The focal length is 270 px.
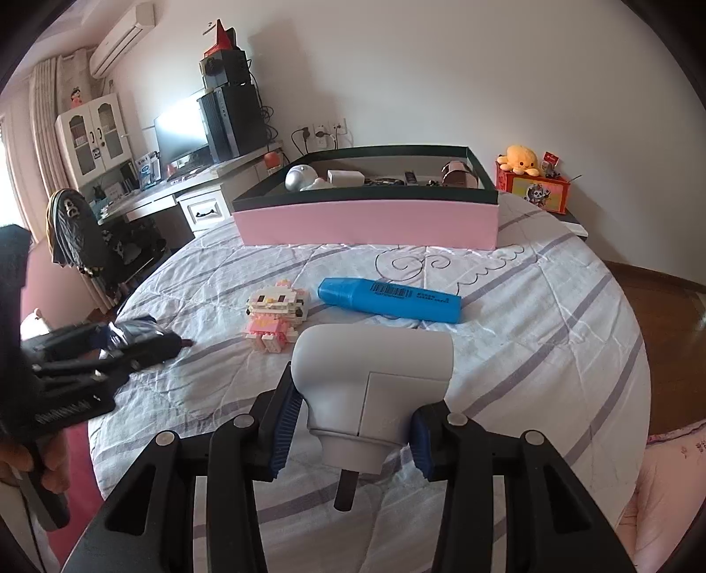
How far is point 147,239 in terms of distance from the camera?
4.762 feet

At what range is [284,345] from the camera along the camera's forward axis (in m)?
0.178

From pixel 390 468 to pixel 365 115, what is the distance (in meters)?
1.383

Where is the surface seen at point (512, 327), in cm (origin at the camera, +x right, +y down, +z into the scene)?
(10.8, 1.7, 15.5)

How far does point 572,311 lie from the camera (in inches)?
5.95

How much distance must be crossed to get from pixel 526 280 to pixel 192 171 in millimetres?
1424

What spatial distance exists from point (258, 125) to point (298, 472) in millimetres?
1460

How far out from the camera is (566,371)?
120mm

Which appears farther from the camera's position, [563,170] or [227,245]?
[563,170]

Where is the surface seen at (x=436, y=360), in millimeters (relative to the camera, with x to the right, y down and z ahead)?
(27, 18, 79)

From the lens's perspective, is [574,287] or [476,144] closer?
[574,287]

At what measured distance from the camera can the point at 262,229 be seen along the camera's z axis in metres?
0.290

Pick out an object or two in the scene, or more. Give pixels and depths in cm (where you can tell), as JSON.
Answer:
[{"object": "orange plush", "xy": [520, 160], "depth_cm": 84.9}, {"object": "black chair", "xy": [75, 233]}, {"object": "blue marker", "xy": [388, 299], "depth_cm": 18.0}, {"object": "grey elbow-shaped plug", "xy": [375, 366], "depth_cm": 8.2}, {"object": "white desk", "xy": [194, 199], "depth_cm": 99.5}]

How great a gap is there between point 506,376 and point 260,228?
277 mm

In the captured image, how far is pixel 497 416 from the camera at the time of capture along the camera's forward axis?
0.376ft

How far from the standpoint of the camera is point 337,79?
984mm

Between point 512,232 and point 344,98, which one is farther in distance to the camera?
point 344,98

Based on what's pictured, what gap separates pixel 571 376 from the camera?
11.7 cm
